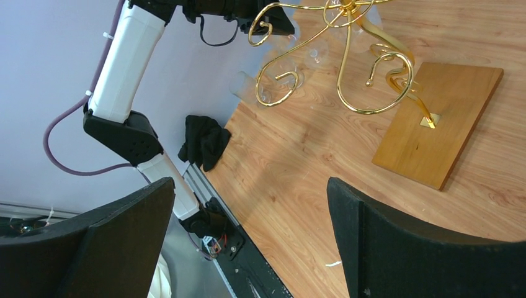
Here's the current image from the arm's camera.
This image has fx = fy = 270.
narrower than 20 centimeters, the black cloth at pixel (207, 136)? -> yes
Give the 3D distance separating the black cloth at pixel (207, 136) and the base block at pixel (419, 151). -> 60.5 centimeters
